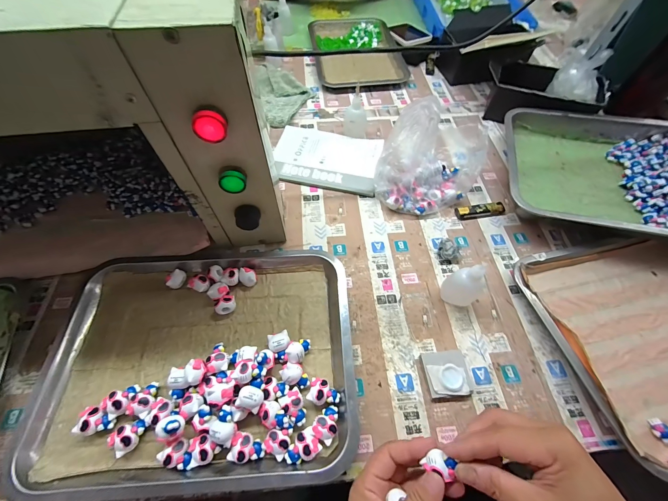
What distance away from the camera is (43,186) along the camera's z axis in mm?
447

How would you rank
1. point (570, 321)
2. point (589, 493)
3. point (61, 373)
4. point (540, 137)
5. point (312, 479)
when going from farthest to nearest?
point (540, 137), point (570, 321), point (61, 373), point (312, 479), point (589, 493)

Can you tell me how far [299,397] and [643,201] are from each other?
578mm

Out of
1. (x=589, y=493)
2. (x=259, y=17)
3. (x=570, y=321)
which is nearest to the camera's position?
(x=589, y=493)

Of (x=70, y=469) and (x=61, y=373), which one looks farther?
(x=61, y=373)

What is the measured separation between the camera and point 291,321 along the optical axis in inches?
14.43

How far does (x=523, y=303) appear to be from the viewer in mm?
391

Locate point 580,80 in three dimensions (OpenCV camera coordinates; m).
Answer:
(0.413, -0.285, 0.474)

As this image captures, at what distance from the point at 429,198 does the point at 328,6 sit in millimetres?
710

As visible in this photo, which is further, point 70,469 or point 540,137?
point 540,137

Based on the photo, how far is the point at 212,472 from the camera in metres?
0.28

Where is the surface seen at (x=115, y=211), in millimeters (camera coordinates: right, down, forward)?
(-341, -61, 441)

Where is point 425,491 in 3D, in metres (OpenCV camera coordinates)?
(0.074, 0.196, 0.230)

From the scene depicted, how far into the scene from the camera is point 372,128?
1.876 ft

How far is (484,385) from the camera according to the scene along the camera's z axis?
1.109 feet

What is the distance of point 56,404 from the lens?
0.31m

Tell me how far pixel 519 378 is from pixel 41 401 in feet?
1.78

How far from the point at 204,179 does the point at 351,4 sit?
2.715ft

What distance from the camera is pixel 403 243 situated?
43.8 cm

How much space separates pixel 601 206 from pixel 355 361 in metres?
0.46

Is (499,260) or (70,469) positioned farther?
(499,260)

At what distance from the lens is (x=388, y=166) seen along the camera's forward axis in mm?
456

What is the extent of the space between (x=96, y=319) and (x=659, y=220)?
792 millimetres
